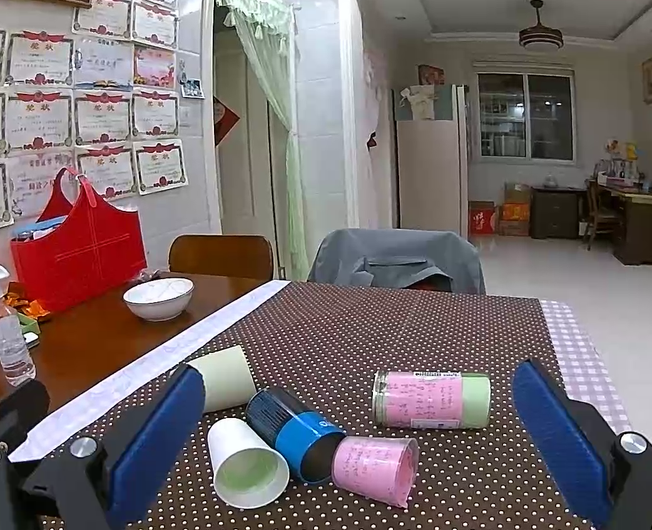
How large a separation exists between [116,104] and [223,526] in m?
1.397

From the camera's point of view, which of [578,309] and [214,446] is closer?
[214,446]

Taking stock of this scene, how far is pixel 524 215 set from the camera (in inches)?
175.09

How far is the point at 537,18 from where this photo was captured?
3.123 metres

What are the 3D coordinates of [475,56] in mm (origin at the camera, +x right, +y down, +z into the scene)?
(1917, -2751, 4288)

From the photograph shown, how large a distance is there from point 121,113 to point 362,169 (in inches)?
70.89

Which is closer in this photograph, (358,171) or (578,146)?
(358,171)

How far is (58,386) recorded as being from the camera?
518 millimetres

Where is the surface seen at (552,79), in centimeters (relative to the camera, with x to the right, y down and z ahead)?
(293.9, -245.9, 402.4)

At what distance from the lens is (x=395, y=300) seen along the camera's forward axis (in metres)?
0.816

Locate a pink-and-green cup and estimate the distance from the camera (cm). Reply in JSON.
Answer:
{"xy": [432, 399], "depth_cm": 39.4}

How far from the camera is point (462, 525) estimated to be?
27.4 centimetres

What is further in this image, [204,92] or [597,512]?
[204,92]

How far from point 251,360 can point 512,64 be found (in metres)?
5.190

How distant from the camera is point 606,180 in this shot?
12.420 feet

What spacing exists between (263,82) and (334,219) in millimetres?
1040

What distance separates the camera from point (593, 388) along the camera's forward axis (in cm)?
42.6

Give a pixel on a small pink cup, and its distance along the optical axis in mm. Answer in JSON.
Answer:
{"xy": [373, 469], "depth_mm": 306}

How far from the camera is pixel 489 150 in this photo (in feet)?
15.227
